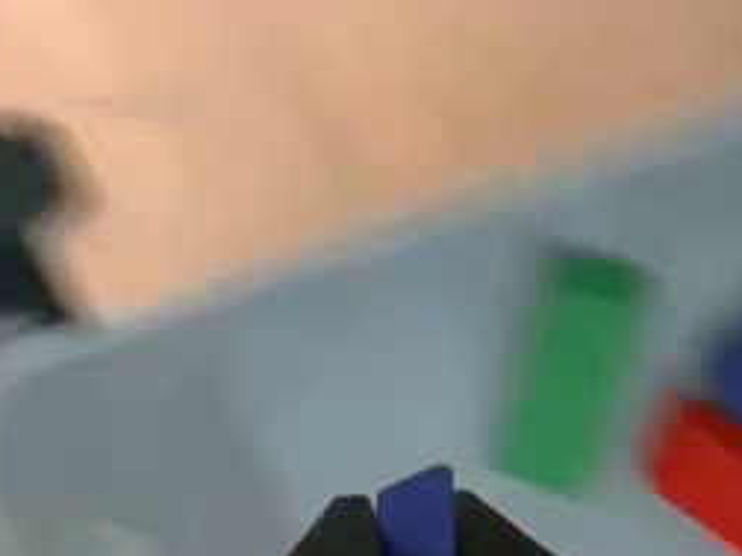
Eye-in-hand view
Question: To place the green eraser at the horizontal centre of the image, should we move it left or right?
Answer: left

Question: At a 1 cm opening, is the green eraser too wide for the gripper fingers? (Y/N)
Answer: Y

